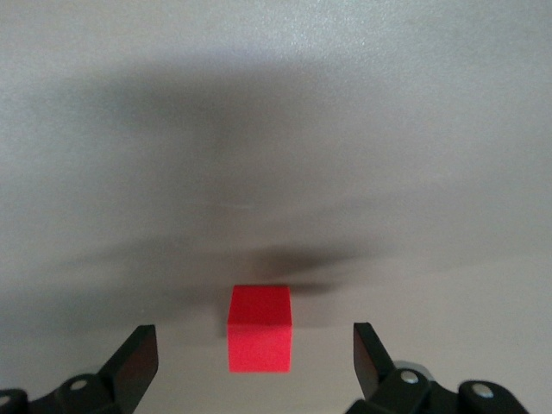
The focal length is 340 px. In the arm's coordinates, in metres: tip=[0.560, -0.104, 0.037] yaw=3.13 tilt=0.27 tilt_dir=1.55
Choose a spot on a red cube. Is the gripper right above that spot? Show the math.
Red cube: pixel (260, 339)
Spot straight below the gripper: (259, 279)
Gap right in the image ≈ 0.001 m
Gap up in the image ≈ -0.015 m
Image right, in the arm's axes = (cos(yaw), sin(yaw)) = (cos(3.13), sin(3.13)) = (-1.000, 0.012)
Image up, in the arm's axes = (-sin(yaw), cos(yaw)) = (-0.012, -1.000)
Move = gap right · image right + gap up · image up = 0.001 · (-1.000, 0.012) + (-0.015) · (-0.012, -1.000) = (-0.001, 0.015) m
Goal = tip + move = (0.560, -0.104) + (-0.001, 0.015) = (0.559, -0.089) m
Length of the move = √((-0.001)² + 0.015²) = 0.015 m
Lined up (within 0.02 m)? 0.015 < 0.02, so yes
